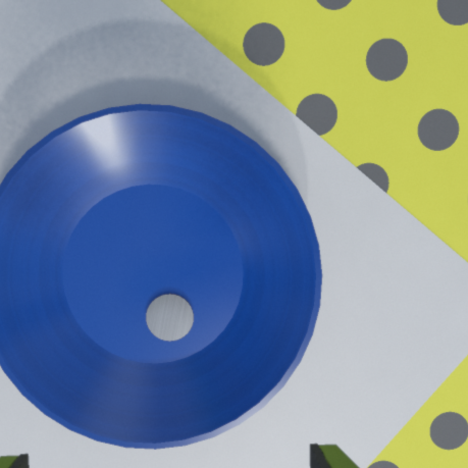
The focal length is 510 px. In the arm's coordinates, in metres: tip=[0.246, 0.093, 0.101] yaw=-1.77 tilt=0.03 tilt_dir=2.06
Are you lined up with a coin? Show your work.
Coin: pixel (169, 317)
Going straight down, the gripper lands at: (187, 347)
Offset right in the picture ≈ -0.008 m
Offset up in the picture ≈ 0.016 m
Picture right, in the arm's axes = (cos(yaw), sin(yaw)) = (cos(-1.77), sin(-1.77)) = (-0.198, -0.980)
Picture up, in the arm's axes = (-sin(yaw), cos(yaw)) = (0.980, -0.198)
Move = offset right * picture right + offset up * picture up = -0.008 * (-0.198, -0.980) + 0.016 * (0.980, -0.198) = (0.017, 0.005) m
Target = tip + move = (0.246, 0.093) + (0.017, 0.005) = (0.263, 0.098) m
Length of the move = sqrt(0.017^2 + 0.005^2) = 0.018 m
Lined up (within 0.02 m)? 0.018 < 0.02, so yes
